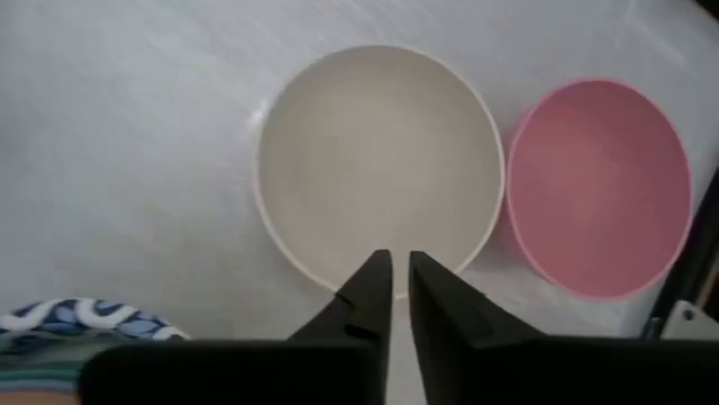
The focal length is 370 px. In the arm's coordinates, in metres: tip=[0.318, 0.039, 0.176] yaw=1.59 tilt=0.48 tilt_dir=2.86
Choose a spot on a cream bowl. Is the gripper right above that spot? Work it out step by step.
Cream bowl: pixel (380, 158)
Spot straight below the gripper: (344, 250)
Error right in the image ≈ 0.030 m
Error up in the image ≈ 0.071 m
Image right, in the arm's axes = (cos(yaw), sin(yaw)) = (cos(1.59), sin(1.59)) = (-0.019, 1.000)
Image up, in the arm's axes = (-sin(yaw), cos(yaw)) = (-1.000, -0.019)
Move = error right · image right + error up · image up = 0.030 · (-0.019, 1.000) + 0.071 · (-1.000, -0.019) = (-0.072, 0.029) m
Target = tip + move = (0.318, 0.039) + (-0.072, 0.029) = (0.246, 0.068) m
Distance to move = √((-0.072)² + 0.029²) = 0.078 m
Lined up (within 0.02 m)? 0.078 ≥ 0.02, so no
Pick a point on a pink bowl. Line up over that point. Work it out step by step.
Pink bowl: pixel (594, 185)
Spot straight below the gripper: (344, 250)
Error right in the image ≈ 0.209 m
Error up in the image ≈ 0.053 m
Image right, in the arm's axes = (cos(yaw), sin(yaw)) = (cos(1.59), sin(1.59)) = (-0.019, 1.000)
Image up, in the arm's axes = (-sin(yaw), cos(yaw)) = (-1.000, -0.019)
Move = error right · image right + error up · image up = 0.209 · (-0.019, 1.000) + 0.053 · (-1.000, -0.019) = (-0.057, 0.208) m
Target = tip + move = (0.318, 0.039) + (-0.057, 0.208) = (0.261, 0.247) m
Distance to move = √((-0.057)² + 0.208²) = 0.216 m
Lined up before the move (within 0.02 m)? 0.216 ≥ 0.02, so no
